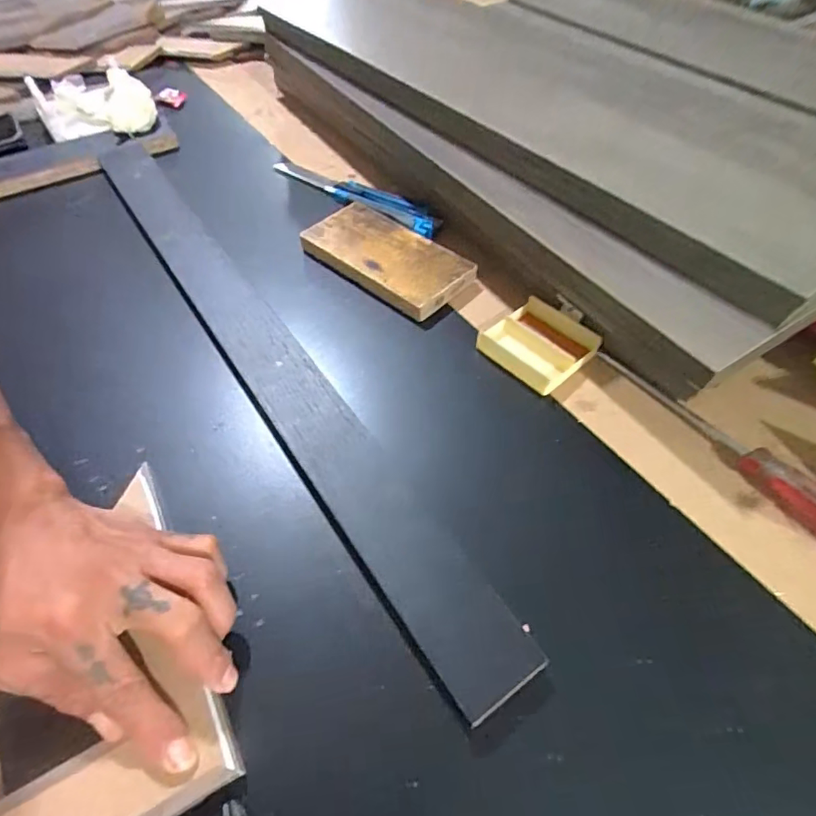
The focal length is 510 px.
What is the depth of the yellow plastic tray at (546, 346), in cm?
40.6
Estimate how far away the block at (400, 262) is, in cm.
46.9
